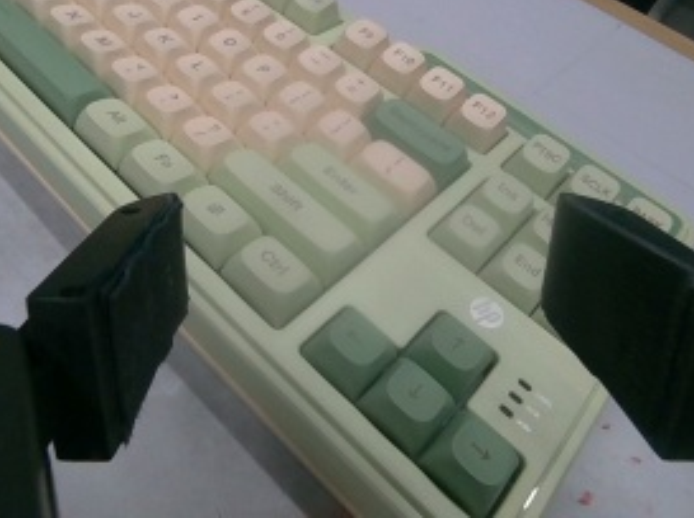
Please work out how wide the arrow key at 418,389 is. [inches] 0.6 inches
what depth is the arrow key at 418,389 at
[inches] Its depth is about 5.2 inches.
